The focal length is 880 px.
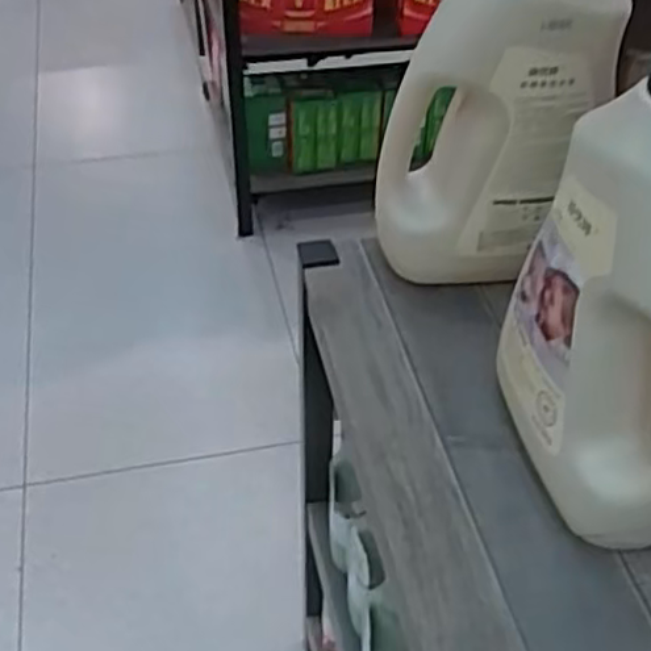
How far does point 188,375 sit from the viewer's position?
1.95 m

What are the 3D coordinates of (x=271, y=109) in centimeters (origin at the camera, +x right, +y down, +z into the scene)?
(-12.7, -50.5, 209.8)

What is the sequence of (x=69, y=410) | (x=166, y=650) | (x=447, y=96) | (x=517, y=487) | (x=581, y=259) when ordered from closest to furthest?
1. (x=581, y=259)
2. (x=517, y=487)
3. (x=447, y=96)
4. (x=166, y=650)
5. (x=69, y=410)

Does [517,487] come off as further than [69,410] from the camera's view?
No

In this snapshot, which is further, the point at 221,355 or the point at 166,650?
the point at 221,355

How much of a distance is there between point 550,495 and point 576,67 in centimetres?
33.8

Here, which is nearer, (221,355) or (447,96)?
(447,96)

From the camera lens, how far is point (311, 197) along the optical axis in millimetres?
2219

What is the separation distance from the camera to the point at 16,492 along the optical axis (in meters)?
1.68

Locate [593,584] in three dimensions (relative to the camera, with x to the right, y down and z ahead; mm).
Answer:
(194, 188, 631)

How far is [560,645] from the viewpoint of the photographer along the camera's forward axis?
59.5 centimetres

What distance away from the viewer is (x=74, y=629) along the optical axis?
1.50 m

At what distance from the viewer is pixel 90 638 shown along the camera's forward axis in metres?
1.49

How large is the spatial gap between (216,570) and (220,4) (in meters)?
1.28

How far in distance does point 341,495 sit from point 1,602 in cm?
85.3

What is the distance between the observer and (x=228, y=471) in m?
1.73

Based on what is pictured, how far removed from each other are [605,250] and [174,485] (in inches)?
51.48

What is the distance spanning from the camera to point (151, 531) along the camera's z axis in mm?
1631

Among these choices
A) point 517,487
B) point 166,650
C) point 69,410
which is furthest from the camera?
point 69,410

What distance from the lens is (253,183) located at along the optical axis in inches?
86.85

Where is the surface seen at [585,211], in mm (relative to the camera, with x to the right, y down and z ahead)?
(164, -72, 559)

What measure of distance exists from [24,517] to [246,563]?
0.43 metres

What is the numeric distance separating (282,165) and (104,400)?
74.3 cm
